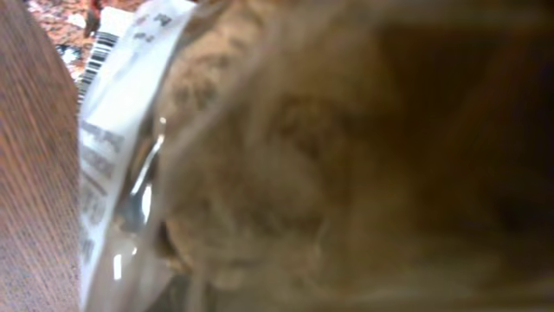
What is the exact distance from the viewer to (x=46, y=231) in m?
0.100

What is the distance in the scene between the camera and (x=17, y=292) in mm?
110

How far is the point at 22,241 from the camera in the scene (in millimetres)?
101

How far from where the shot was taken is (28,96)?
0.271 feet

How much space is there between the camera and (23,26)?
7.6 cm

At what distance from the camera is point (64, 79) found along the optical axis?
0.081m

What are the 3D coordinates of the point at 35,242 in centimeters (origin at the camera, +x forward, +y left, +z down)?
(10.1, 8.8, 3.1)

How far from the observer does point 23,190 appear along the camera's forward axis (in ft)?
0.307

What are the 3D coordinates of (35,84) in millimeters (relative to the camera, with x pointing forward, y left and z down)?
(81, 71, -21)

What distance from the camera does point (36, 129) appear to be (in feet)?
0.283

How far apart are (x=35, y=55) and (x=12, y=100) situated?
0.64 inches

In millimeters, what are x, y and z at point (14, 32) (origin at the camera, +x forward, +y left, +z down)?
(76, 72, -34)

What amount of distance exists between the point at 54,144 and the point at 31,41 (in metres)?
0.030

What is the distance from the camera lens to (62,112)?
0.084 m
